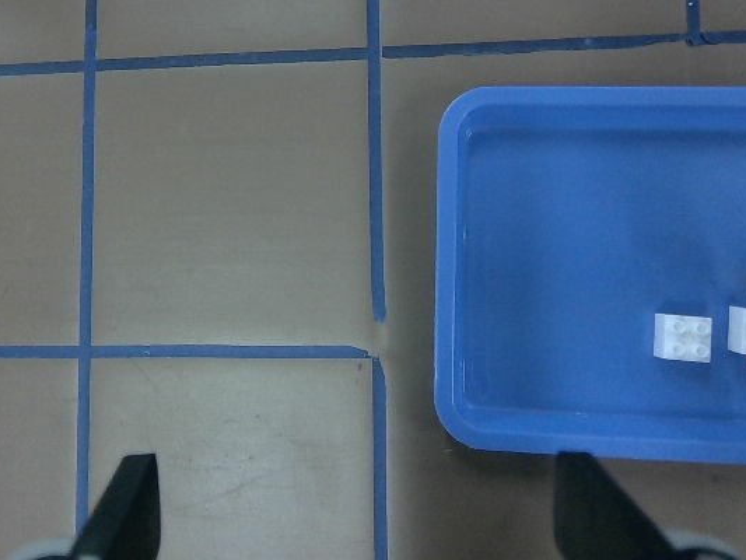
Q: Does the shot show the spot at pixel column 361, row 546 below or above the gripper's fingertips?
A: Below.
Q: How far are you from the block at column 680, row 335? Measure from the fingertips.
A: Around 39.5 cm.
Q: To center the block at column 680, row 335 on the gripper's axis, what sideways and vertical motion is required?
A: Right 25.3 cm and down 5.3 cm.
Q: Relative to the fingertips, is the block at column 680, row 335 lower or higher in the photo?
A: Higher.
